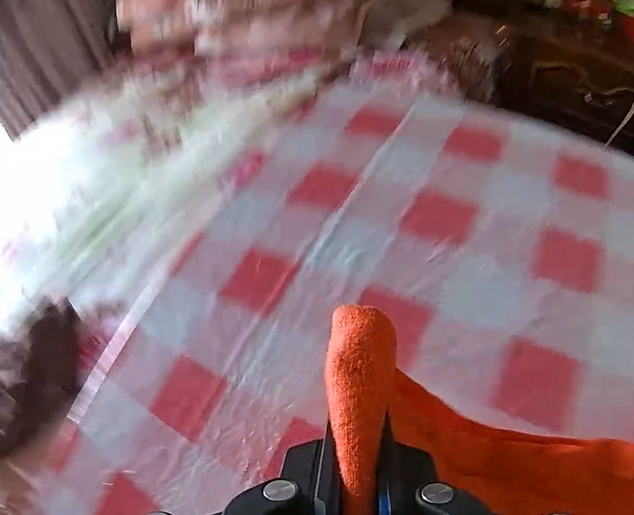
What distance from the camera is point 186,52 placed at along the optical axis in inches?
53.18

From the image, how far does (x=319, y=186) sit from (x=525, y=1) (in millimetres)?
1090

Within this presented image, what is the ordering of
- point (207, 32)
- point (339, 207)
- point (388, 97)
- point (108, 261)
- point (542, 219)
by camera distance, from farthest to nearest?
point (207, 32) → point (108, 261) → point (388, 97) → point (339, 207) → point (542, 219)

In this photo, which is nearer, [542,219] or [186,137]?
[542,219]

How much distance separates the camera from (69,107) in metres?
1.435

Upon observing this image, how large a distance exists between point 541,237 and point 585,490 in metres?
0.199

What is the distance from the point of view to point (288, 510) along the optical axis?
2.69 inches

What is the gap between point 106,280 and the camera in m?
0.680

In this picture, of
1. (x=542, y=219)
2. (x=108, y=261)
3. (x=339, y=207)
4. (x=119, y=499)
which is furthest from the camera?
(x=108, y=261)

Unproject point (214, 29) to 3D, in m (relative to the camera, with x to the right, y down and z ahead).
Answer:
(-0.362, -0.787, 1.162)

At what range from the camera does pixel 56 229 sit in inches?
33.31

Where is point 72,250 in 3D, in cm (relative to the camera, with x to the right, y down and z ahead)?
(-55.0, -3.6, 77.0)

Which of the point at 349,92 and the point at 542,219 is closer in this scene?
the point at 542,219

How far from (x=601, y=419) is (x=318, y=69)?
1.000 m

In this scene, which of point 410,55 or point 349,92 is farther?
point 410,55

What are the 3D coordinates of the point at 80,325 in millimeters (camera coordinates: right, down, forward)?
(-442, 108, 634)

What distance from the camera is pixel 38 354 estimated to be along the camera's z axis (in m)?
0.567

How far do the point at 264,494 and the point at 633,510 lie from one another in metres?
0.208

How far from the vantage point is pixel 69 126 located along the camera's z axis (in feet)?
4.171

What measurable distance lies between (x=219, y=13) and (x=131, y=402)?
3.910ft

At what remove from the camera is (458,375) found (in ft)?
0.769

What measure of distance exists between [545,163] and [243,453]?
0.359 metres

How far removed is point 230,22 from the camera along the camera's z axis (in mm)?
1099
